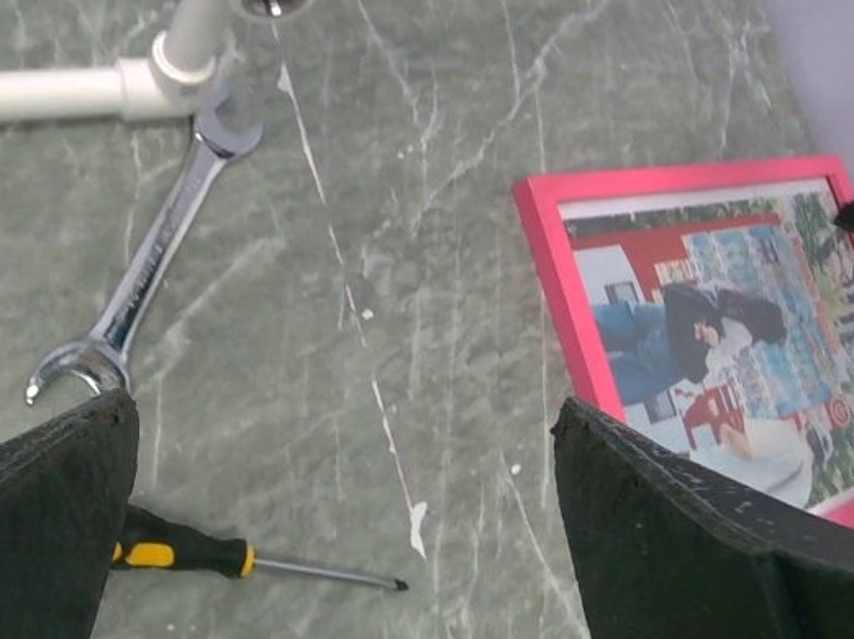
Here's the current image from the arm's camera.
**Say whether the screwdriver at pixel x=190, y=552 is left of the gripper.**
yes

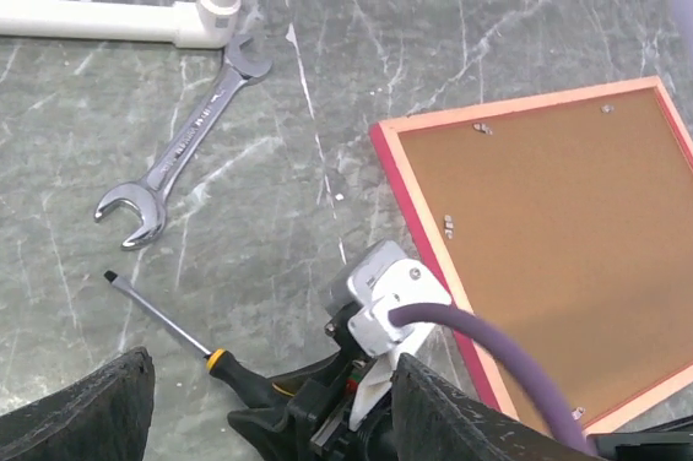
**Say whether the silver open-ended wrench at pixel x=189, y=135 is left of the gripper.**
yes

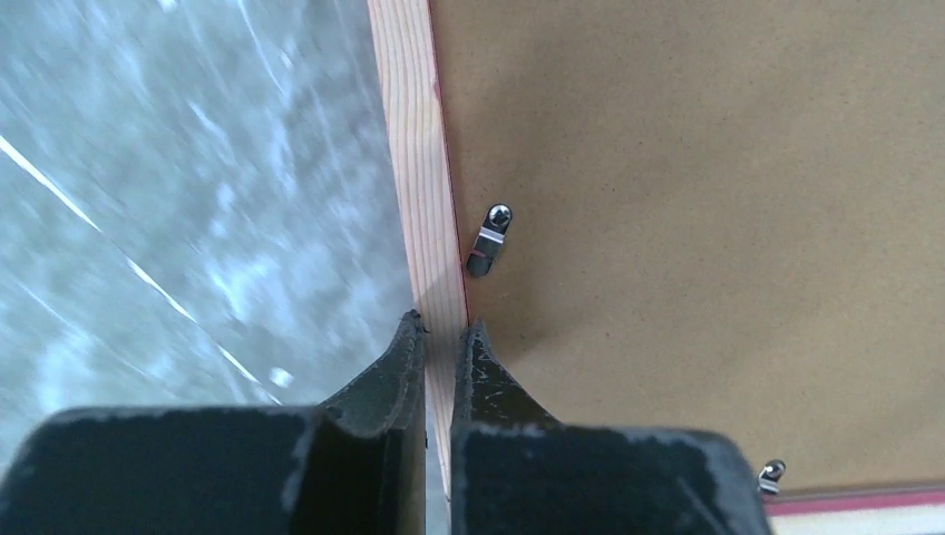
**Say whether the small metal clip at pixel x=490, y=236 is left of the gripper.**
no

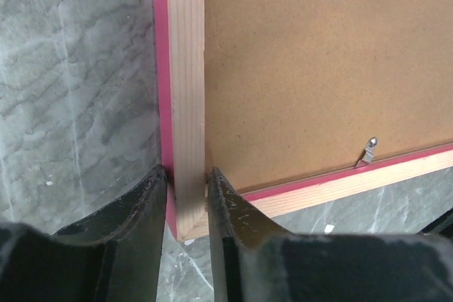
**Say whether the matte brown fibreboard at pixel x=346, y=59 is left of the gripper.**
no

